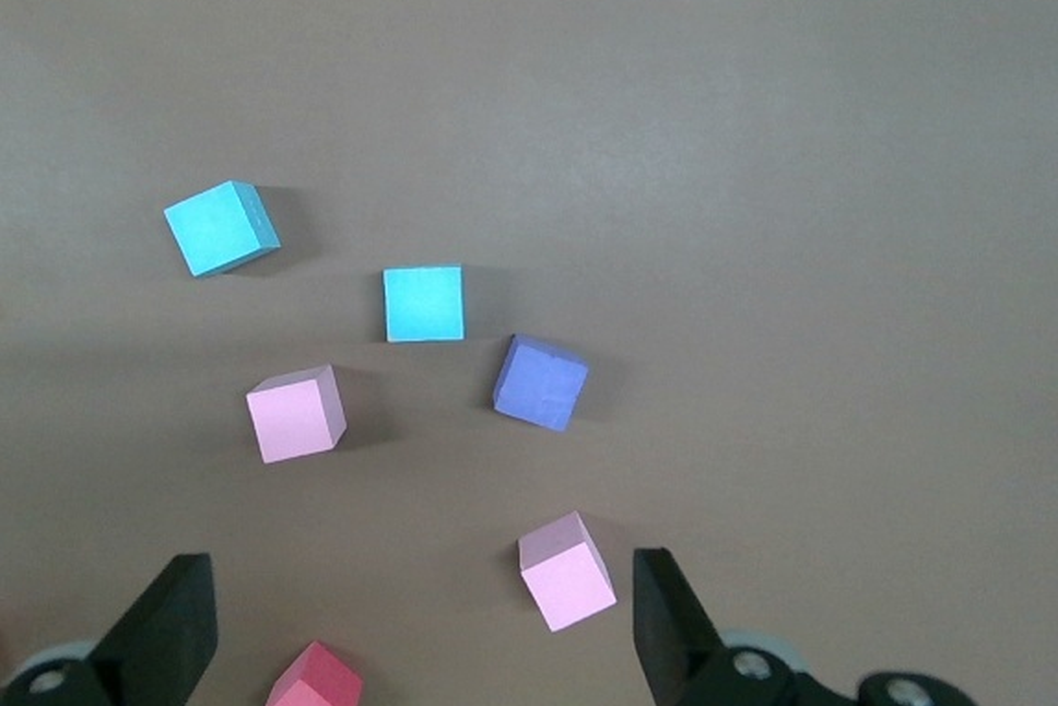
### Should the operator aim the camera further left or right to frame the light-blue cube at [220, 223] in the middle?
left

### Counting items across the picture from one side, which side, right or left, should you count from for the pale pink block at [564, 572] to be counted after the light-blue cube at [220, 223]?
left

